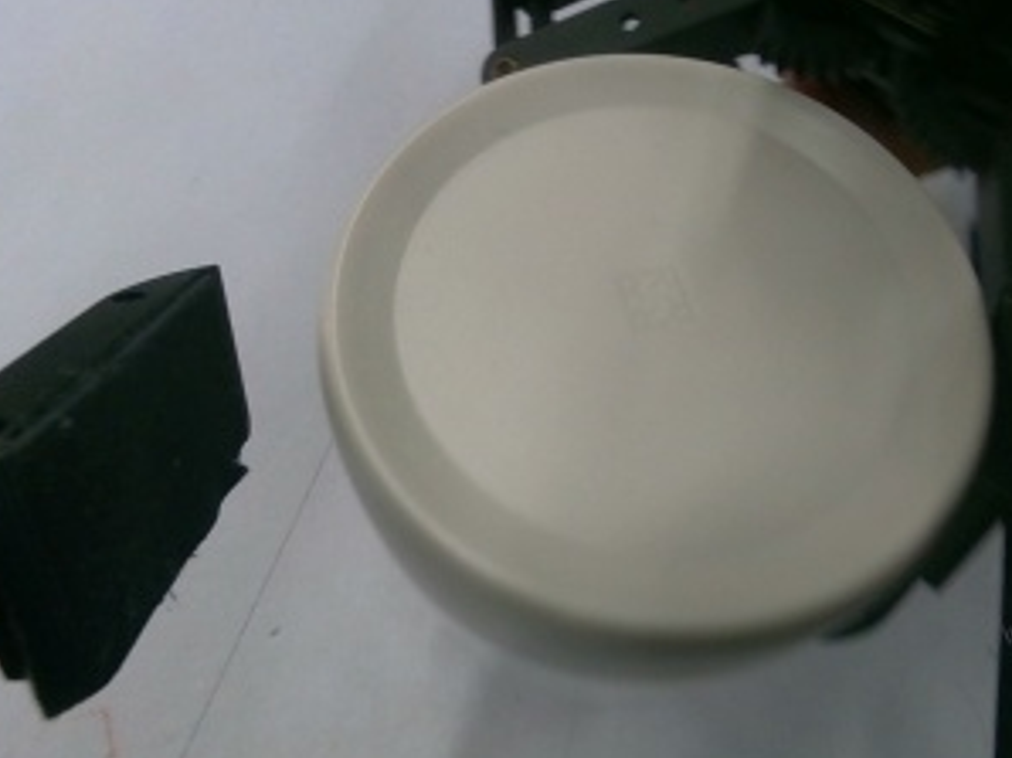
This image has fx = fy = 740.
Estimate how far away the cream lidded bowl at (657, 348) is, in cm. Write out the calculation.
True size ~ 7.7 cm
Edge pixels: (583, 58), (726, 650)
Size in the image = sqrt((726 - 583)**2 + (650 - 58)**2) = 609 px
Depth = focal length * true size / size in the image = 740 * 7.7 / 609 = 9.4 cm
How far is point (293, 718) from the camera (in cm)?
19.1
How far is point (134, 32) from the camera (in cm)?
28.9
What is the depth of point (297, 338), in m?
0.237
